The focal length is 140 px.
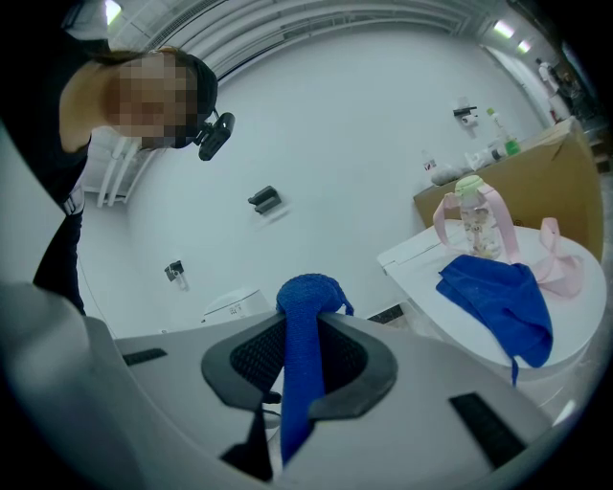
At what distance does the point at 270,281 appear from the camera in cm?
94.2

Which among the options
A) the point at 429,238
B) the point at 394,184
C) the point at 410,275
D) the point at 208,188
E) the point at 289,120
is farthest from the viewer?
the point at 208,188

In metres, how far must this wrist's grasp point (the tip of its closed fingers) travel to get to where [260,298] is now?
0.725

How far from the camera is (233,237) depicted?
976mm

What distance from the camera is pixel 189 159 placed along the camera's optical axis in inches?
40.91

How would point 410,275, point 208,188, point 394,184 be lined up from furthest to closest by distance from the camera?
point 208,188 → point 394,184 → point 410,275

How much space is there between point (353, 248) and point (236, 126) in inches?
50.69

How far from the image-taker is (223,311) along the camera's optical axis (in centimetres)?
68.3

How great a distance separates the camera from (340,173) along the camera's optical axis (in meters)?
0.810

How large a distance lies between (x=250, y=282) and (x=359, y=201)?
901 mm

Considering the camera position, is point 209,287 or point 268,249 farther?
point 209,287

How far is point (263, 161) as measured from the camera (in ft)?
2.947

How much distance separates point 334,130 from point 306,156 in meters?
0.260

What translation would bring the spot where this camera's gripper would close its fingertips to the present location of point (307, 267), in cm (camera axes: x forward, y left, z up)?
(78.1, -3.3, -11.6)

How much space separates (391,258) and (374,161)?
614 mm

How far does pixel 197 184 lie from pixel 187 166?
290mm

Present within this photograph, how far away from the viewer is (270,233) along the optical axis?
91.8cm

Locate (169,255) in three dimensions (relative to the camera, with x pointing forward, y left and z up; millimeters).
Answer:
(1153, 1370, -150)

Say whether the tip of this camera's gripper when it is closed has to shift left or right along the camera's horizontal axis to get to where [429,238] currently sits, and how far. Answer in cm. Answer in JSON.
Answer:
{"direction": "right", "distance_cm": 50.4}

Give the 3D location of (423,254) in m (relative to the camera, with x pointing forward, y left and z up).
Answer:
(0.403, -0.404, -0.046)

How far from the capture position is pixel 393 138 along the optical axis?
0.728 m

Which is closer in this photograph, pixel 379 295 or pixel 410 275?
pixel 410 275

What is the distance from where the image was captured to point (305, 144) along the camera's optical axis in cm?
83.9

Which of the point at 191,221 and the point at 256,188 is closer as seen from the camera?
the point at 256,188

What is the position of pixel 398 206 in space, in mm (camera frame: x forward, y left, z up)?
(756, -565, 203)

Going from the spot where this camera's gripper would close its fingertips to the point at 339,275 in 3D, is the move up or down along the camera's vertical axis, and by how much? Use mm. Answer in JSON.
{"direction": "down", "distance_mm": 159}

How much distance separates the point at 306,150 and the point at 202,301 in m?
1.482
